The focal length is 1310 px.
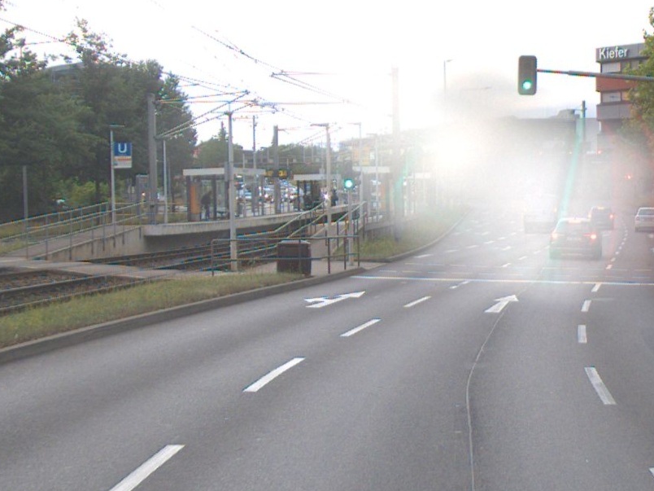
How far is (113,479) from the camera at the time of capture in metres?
8.03

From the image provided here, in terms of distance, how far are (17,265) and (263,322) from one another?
786 inches

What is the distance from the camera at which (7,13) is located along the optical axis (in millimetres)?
76967

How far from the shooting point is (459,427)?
9.98 m

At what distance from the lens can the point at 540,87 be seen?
3659cm

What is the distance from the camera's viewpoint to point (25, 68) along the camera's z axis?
253 feet

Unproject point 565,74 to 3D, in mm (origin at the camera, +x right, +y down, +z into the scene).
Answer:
(6764, -4628, 36741)

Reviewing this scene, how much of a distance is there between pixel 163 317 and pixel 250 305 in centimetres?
387

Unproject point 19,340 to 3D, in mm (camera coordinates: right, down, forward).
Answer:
(-3516, 1037, 15543)

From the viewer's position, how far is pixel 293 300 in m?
25.1

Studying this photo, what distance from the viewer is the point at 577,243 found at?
148 ft

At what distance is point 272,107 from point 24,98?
24.5 meters

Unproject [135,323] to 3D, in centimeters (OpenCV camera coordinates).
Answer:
(-266, 104, 1875)

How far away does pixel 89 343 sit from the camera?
1668cm

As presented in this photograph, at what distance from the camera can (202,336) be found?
1779cm

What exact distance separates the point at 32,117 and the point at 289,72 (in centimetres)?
2244

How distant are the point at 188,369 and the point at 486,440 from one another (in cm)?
525
